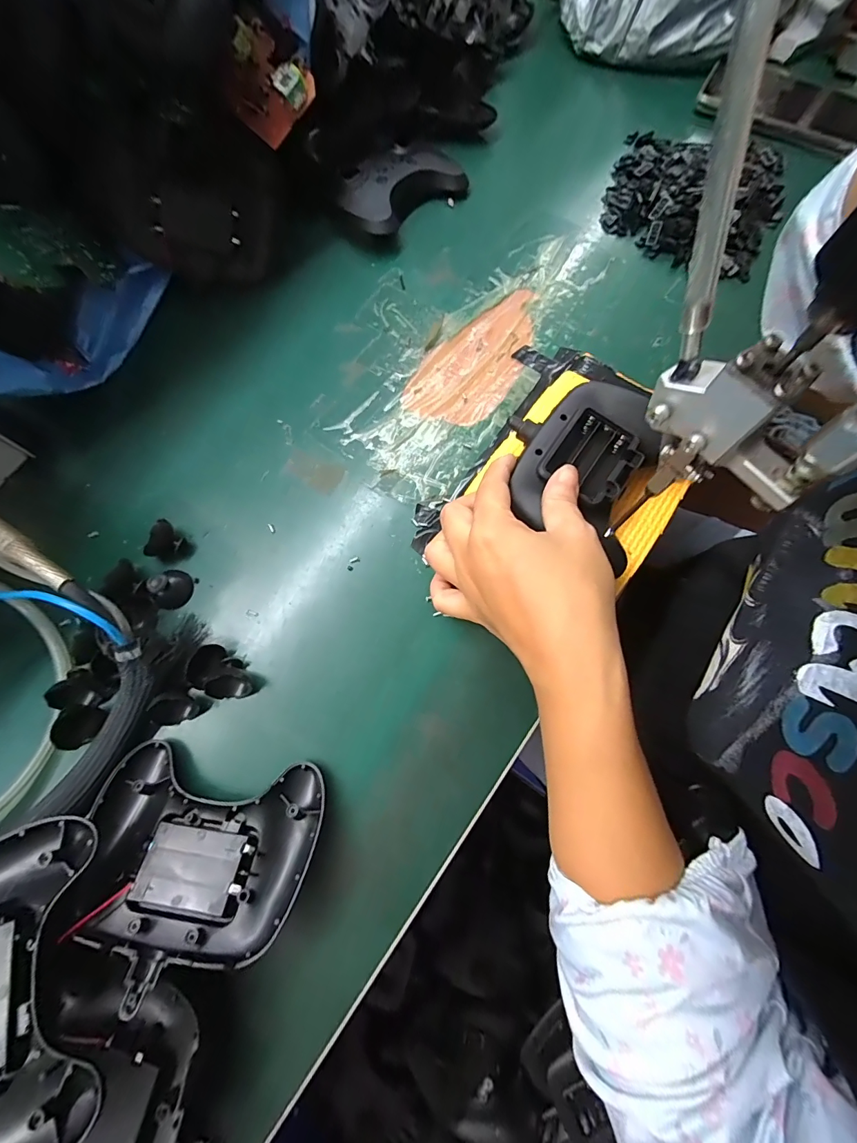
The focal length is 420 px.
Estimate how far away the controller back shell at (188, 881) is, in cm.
22.6
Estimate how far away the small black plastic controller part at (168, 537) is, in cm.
28.7
